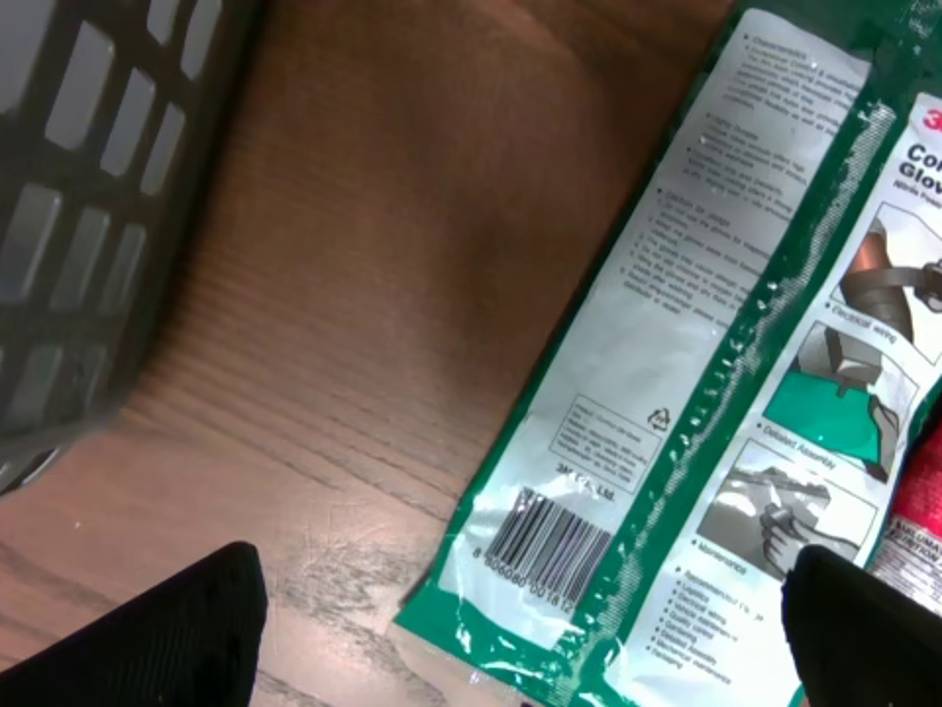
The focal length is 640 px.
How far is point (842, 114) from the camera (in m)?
0.228
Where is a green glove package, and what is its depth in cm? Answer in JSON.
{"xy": [884, 128], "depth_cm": 22.6}
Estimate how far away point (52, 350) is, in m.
0.165
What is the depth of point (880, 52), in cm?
23.2
